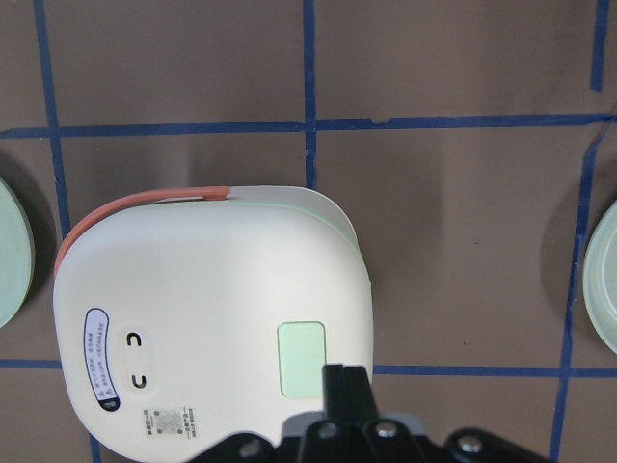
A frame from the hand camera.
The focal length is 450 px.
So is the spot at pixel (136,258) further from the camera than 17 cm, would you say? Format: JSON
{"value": true}

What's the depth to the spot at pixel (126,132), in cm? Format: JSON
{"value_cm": 41.2}

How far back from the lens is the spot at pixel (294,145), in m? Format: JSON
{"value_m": 0.404}

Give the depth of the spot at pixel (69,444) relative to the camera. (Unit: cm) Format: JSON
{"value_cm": 49.6}

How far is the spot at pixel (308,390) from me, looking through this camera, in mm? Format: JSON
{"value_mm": 246}

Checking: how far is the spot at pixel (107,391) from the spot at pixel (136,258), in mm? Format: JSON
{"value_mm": 79}

